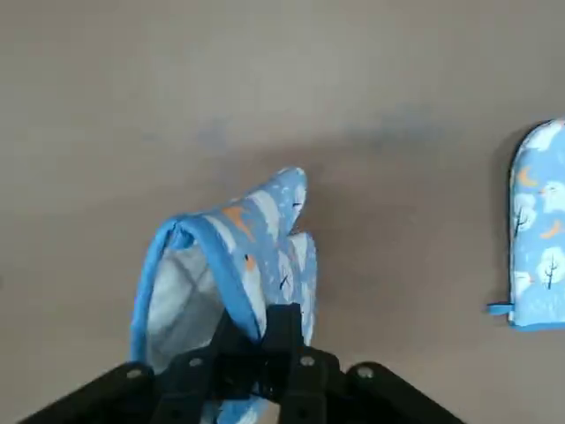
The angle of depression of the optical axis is 74°.
